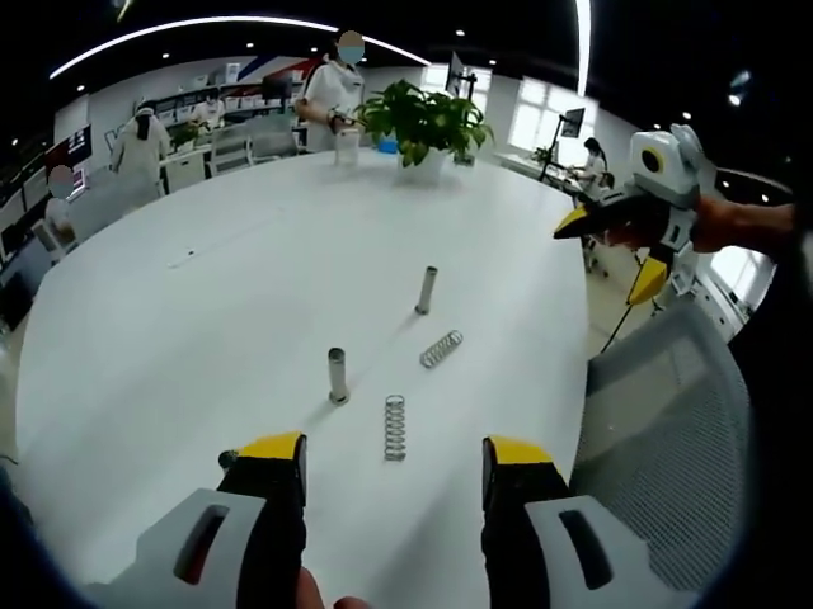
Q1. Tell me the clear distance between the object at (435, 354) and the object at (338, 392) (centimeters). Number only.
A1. 7.4

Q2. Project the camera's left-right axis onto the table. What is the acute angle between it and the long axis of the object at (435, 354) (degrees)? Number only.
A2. 47

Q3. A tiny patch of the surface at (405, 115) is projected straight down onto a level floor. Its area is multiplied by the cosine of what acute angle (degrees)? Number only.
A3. 81

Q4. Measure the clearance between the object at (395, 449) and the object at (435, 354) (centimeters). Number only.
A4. 4.2

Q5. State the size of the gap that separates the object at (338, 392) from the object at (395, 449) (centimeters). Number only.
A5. 3.0

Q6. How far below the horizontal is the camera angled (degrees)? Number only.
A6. 39

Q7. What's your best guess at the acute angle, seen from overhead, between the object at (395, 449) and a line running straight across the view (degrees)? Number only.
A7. 87

